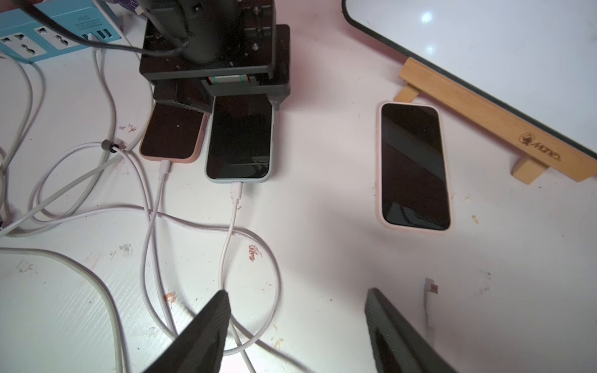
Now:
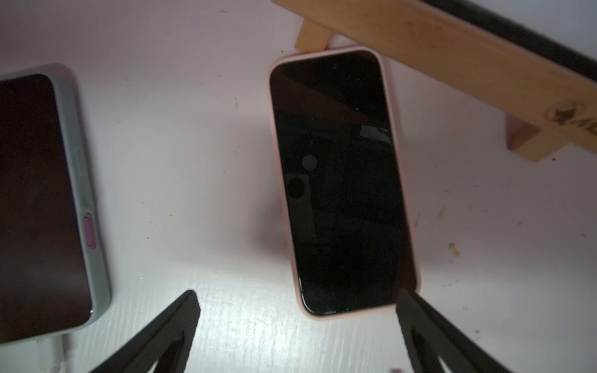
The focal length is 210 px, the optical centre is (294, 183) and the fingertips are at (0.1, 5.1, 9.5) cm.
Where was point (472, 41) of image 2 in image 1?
[483, 102]
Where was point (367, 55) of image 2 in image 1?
[432, 109]
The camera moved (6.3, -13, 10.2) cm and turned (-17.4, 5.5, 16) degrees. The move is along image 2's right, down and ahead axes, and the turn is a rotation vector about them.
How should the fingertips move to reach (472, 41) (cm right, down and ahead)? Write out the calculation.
Same point in image 1: (483, 102)
Lens distortion: small
Corrected for the turn = (483, 102) rotated by (17.4, -5.5, -16) degrees = (444, -30)
Parallax in y = -30 - 41 = -71 px
Pixels from centre = -30 - 183 = -213 px
Depth = (focal length * move down - pixels from centre * move ahead) / parallax = (210 * (-13) - (-213) * 10.2) / (-71) = (-2730 - (-2172.6)) / (-71) = -557.4 / (-71) = 7.9 cm
Right of the camera ≈ 6.7 cm
Down from the camera ≈ -5.0 cm
From the fingertips = (right, down, depth) - fingertips = (6.7, -5.0, 7.9) - (0.1, 5.1, 9.5) = (6.6, -10.1, -1.6) cm
Between the fingers? no
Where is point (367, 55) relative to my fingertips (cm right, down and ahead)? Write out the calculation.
Same point in image 1: (432, 109)
Lens distortion: small
Corrected for the turn = (432, 109) rotated by (17.4, -5.5, -16) degrees = (391, -7)
Parallax in y = -7 - 55 = -62 px
Pixels from centre = -7 - 183 = -190 px
Depth = (focal length * move down - pixels from centre * move ahead) / parallax = (210 * (-13) - (-190) * 10.2) / (-62) = (-2730 - (-1938)) / (-62) = -792 / (-62) = 12.8 cm
Right of the camera ≈ 4.4 cm
Down from the camera ≈ -7.4 cm
From the fingertips = (right, down, depth) - fingertips = (4.4, -7.4, 12.8) - (0.1, 5.1, 9.5) = (4.3, -12.5, 3.3) cm
Between the fingers? no
